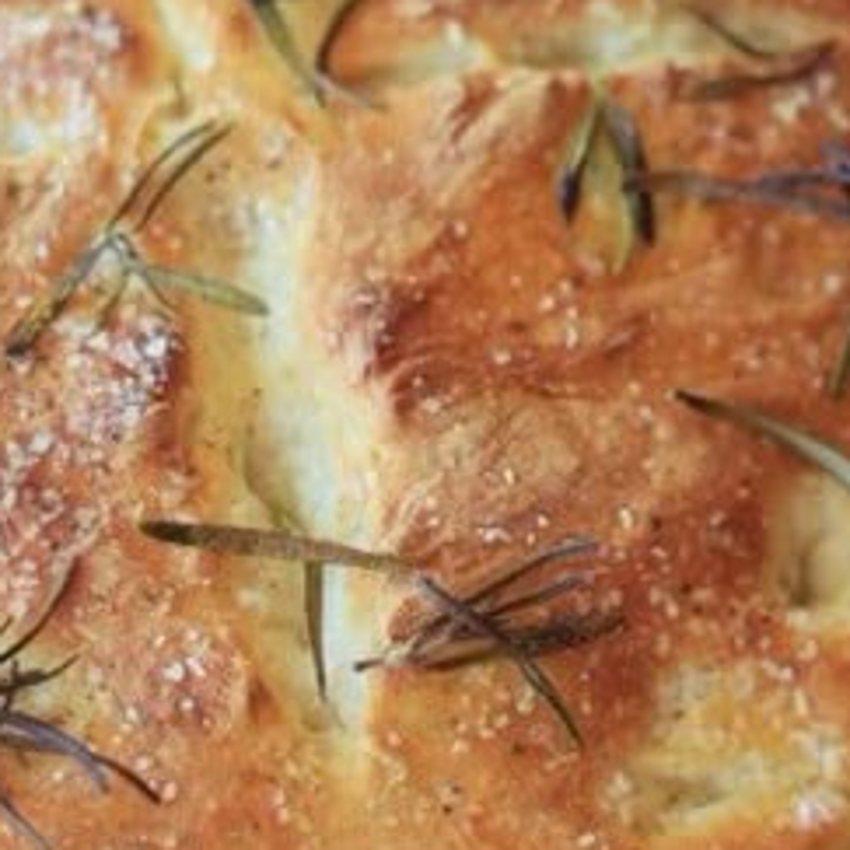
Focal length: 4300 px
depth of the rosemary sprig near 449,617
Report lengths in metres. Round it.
0.56 metres

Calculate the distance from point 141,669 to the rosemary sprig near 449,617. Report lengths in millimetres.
41 millimetres

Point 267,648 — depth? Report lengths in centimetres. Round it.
57 centimetres

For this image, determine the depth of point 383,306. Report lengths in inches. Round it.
23 inches

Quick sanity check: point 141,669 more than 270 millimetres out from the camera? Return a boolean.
true

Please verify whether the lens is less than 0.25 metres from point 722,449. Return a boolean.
false

